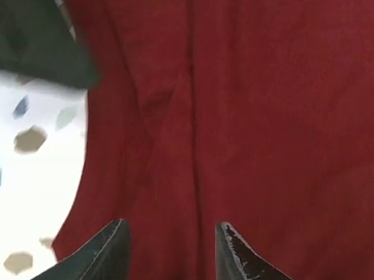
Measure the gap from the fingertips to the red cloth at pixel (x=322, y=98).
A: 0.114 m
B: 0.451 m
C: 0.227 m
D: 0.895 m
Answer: A
